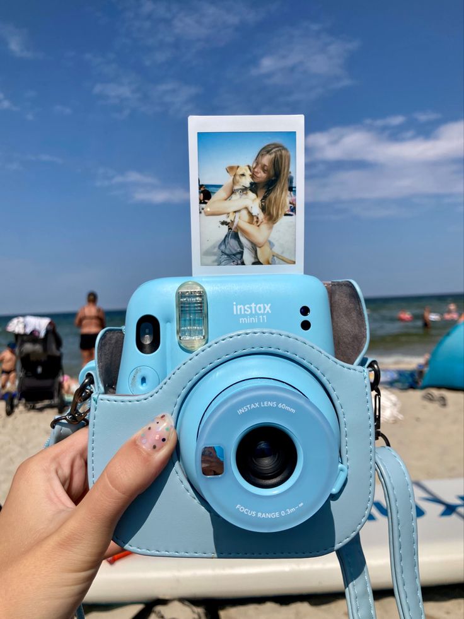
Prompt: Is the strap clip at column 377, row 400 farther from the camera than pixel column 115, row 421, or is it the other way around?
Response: The strap clip at column 377, row 400

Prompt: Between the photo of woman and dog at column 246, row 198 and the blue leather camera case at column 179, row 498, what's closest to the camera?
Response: The blue leather camera case

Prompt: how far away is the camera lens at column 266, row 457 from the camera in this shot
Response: 26.1 centimeters

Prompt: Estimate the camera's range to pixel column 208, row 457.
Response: 24.5 centimeters

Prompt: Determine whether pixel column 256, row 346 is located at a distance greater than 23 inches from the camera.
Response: No

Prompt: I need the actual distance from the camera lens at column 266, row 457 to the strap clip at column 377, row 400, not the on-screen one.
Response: 7.8 centimeters

